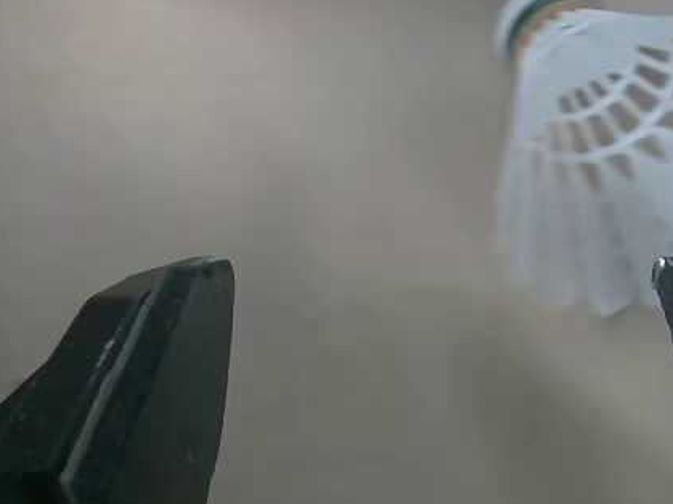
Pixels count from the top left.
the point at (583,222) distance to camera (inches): 5.4
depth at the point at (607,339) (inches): 4.8
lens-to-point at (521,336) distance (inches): 5.0
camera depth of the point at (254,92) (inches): 6.9
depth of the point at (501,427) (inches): 4.7
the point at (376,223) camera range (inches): 5.8
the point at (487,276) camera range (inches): 5.3
